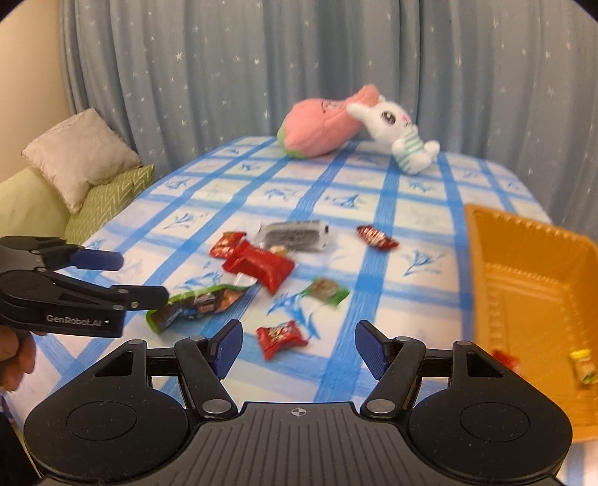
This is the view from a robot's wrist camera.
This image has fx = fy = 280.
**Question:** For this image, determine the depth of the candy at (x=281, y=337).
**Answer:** 22.1 cm

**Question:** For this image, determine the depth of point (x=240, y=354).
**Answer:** 22.3 cm

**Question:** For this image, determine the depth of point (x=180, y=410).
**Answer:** 5.2 cm

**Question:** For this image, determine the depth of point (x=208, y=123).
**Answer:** 86.5 cm

